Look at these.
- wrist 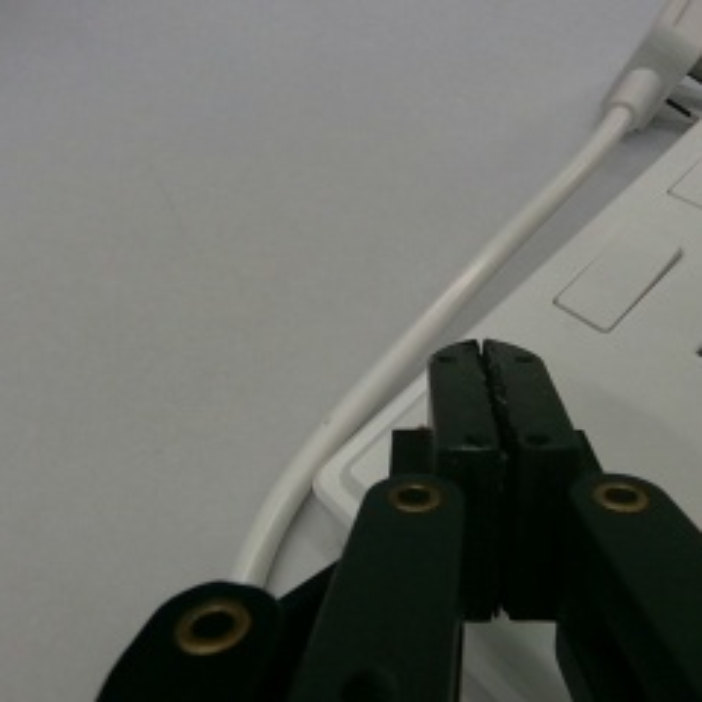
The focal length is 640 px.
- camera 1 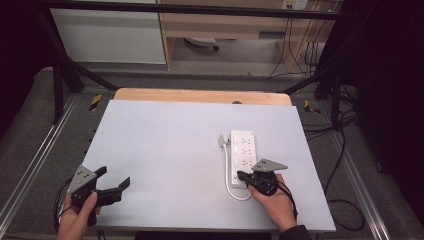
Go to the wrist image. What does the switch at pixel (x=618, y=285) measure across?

It's about 13 millimeters across.

